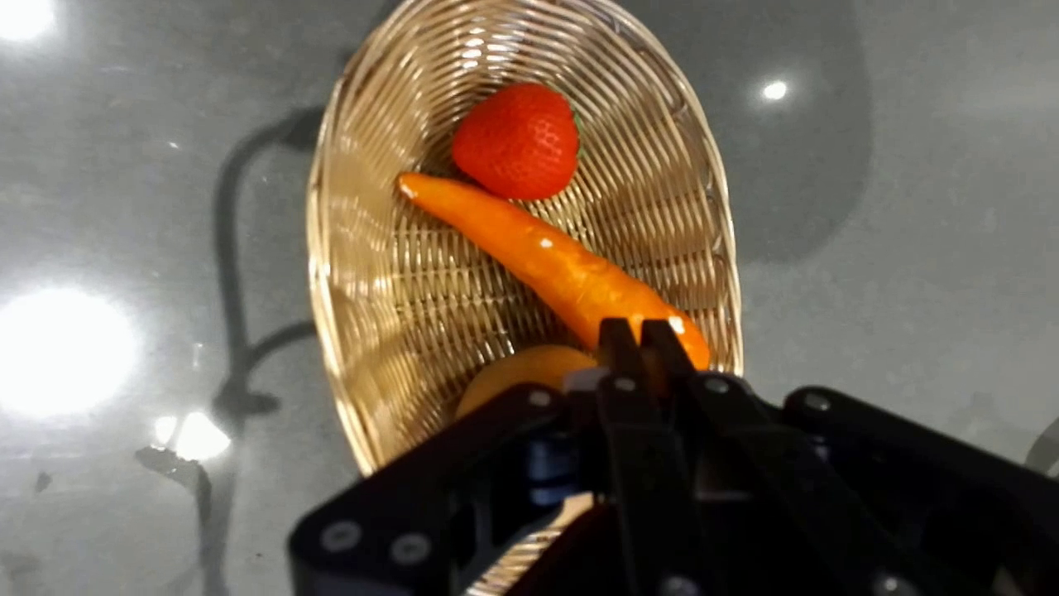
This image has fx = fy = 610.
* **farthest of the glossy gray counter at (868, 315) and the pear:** The glossy gray counter.
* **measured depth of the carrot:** 23.2 cm.
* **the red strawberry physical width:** 4.7 cm.
